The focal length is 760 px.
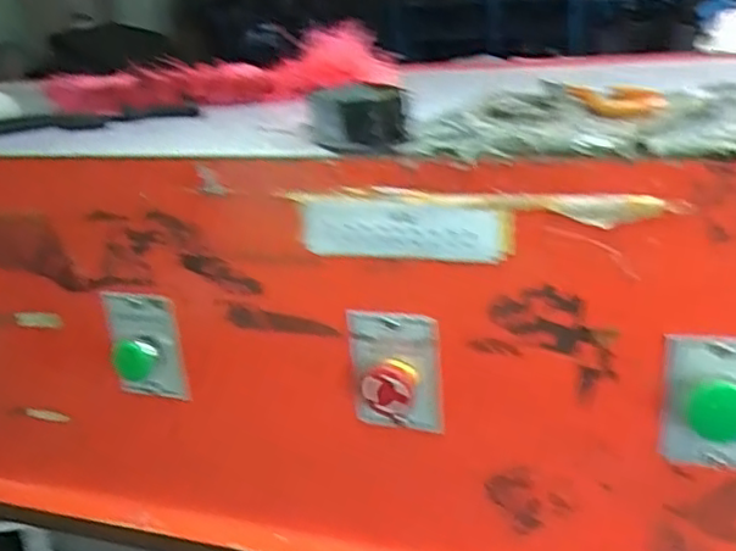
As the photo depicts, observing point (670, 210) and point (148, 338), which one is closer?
point (670, 210)

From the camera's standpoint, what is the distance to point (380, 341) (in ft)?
1.816

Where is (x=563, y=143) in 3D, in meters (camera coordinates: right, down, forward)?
(0.118, -0.080, 0.461)

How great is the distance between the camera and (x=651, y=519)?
20.55 inches

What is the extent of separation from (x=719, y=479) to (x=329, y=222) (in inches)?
11.94

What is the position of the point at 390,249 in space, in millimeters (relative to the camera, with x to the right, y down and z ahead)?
(15, -18, 516)

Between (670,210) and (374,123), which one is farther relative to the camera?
(374,123)

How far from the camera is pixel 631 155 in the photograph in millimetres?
445

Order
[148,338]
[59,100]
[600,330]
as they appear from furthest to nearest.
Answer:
[59,100] → [148,338] → [600,330]

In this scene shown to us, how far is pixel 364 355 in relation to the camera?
55.9 cm

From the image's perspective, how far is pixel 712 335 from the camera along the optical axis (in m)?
0.460

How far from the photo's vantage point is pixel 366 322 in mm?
550

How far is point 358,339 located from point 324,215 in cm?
9.9

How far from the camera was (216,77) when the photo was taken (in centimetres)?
79.7

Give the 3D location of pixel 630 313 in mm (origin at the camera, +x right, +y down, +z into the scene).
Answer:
(164, 24, 476)

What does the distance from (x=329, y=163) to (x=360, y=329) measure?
122 mm

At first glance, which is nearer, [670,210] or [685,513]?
[670,210]

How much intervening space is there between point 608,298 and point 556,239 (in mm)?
50

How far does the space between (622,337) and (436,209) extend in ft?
0.468

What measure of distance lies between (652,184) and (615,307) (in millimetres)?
81

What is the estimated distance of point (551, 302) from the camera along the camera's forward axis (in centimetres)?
49.2

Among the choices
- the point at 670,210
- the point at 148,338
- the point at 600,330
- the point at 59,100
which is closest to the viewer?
the point at 670,210

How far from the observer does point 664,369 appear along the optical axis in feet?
1.569
